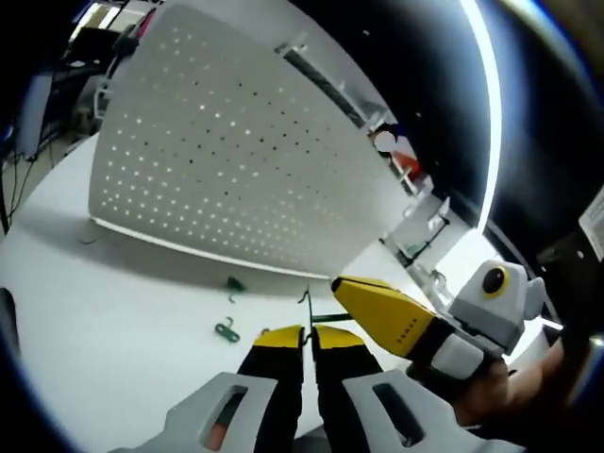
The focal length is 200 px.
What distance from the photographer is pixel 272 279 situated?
47.5 cm

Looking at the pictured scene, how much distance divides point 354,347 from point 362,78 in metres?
3.552

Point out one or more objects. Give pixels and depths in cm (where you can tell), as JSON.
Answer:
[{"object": "pegboard", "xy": [226, 151], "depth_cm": 26.3}, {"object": "white table", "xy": [104, 330]}]

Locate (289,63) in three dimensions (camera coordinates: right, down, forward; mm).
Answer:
(-22, -228, 203)

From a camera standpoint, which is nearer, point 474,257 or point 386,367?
point 386,367

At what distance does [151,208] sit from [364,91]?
3.495 meters

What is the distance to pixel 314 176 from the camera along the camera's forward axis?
14.15 inches

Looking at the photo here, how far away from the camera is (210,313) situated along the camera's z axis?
292 millimetres

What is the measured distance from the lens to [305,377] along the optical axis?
0.302 m

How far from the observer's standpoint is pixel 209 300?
0.309 metres

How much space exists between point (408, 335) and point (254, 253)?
15.53 inches

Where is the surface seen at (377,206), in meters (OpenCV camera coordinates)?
(0.189, -0.064, 0.498)

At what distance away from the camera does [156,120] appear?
18.1cm

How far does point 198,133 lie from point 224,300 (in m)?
0.283

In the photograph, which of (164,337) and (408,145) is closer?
(164,337)

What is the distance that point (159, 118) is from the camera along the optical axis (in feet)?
0.597

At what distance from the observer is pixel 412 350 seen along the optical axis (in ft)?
0.240

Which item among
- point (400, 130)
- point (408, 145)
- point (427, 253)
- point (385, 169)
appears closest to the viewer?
point (385, 169)
